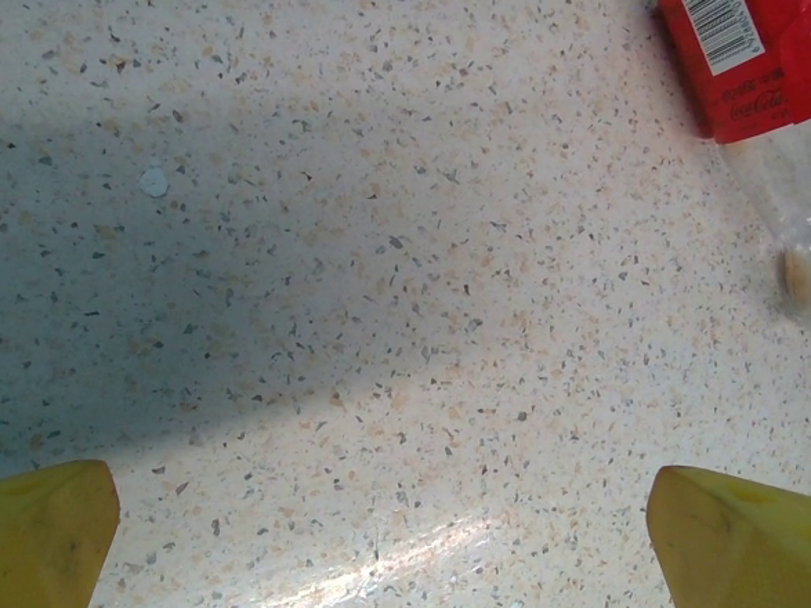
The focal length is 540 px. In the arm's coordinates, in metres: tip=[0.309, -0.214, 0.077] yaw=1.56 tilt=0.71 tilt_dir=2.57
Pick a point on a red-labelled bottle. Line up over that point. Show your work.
Red-labelled bottle: at (748, 49)
Spot straight below the gripper: (285, 440)
Gap right in the picture ≈ 0.159 m
Gap up in the picture ≈ 0.136 m
Picture right, in the arm's axes = (cos(yaw), sin(yaw)) = (cos(1.56), sin(1.56)) = (0.011, 1.000)
Picture up, in the arm's axes = (-sin(yaw), cos(yaw)) = (-1.000, 0.011)
Move = gap right × picture right + gap up × picture up = 0.159 × (0.011, 1.000) + 0.136 × (-1.000, 0.011) = (-0.134, 0.160) m
Goal = tip + move = (0.309, -0.214) + (-0.134, 0.160) = (0.175, -0.054) m
Length of the move = √((-0.134)² + 0.160²) = 0.209 m
Lined up already (within 0.02 m)? 0.209 ≥ 0.02, so no
